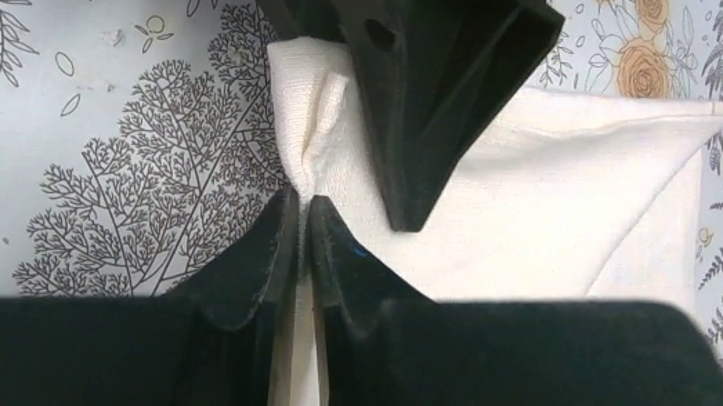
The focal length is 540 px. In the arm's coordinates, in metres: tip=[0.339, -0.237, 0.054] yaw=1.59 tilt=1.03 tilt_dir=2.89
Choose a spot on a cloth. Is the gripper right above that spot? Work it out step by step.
Cloth: at (573, 200)
Where the gripper would land: (303, 205)
Offset right in the image ≈ 0.142 m
Offset up in the image ≈ 0.000 m
Image right, in the arm's axes = (cos(yaw), sin(yaw)) = (cos(1.59), sin(1.59)) = (-0.019, 1.000)
Image up, in the arm's axes = (-sin(yaw), cos(yaw)) = (-1.000, -0.019)
Move = offset right * image right + offset up * image up = 0.142 * (-0.019, 1.000) + 0.000 * (-1.000, -0.019) = (-0.003, 0.142) m
Target = tip + move = (0.339, -0.237) + (-0.003, 0.142) = (0.336, -0.095) m
Distance to move = sqrt((-0.003)^2 + 0.142^2) = 0.142 m
Lined up (within 0.02 m)? 0.142 >= 0.02, so no
